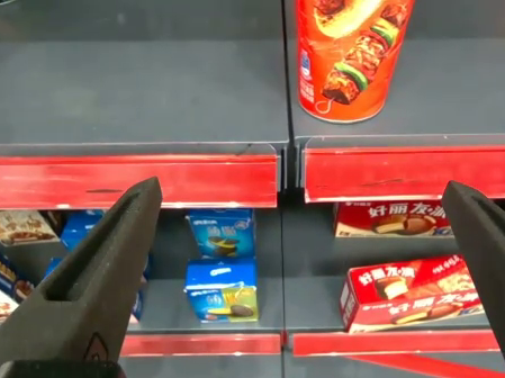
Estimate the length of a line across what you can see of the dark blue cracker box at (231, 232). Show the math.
True span ≈ 9.6 cm
Endpoints: (194, 234), (253, 232)
Apparent span = √((253 − 194)² + (234 − 232)²) = 59 px
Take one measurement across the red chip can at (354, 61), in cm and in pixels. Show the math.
True span ≈ 6.5 cm
Endpoints: (298, 61), (395, 61)
Apparent span = 395 − 298 = 97 px
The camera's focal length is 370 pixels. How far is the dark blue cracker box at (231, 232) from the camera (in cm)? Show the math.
Distance from the camera = focal length × true span ÷ apparent span = 370 × 9.6 ÷ 59 = 60.2 cm
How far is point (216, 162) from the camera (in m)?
0.260
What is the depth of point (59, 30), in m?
0.363
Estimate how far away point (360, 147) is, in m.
0.260
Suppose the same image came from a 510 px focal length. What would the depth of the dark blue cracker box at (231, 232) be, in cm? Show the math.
Distance from the camera = focal length × true span ÷ apparent span = 510 × 9.6 ÷ 59 = 83.0 cm
